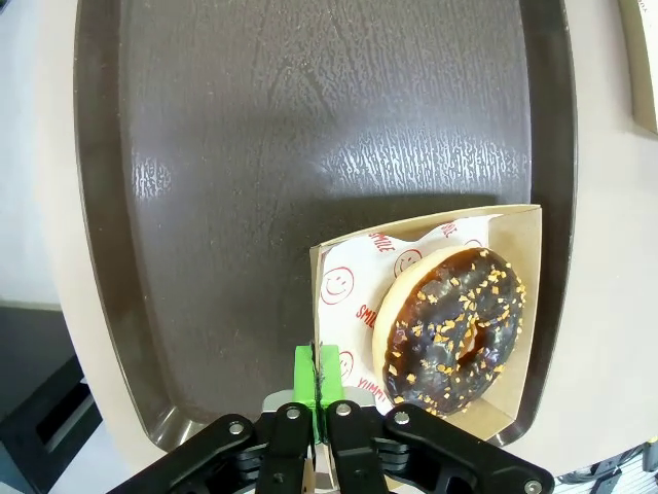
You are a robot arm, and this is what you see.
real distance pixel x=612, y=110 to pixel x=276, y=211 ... 23.7 centimetres
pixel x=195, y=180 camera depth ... 20.5 centimetres
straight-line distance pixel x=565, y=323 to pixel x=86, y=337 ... 36.6 centimetres
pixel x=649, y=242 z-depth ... 21.3 centimetres
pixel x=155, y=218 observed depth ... 21.2 centimetres
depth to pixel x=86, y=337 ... 24.6 centimetres
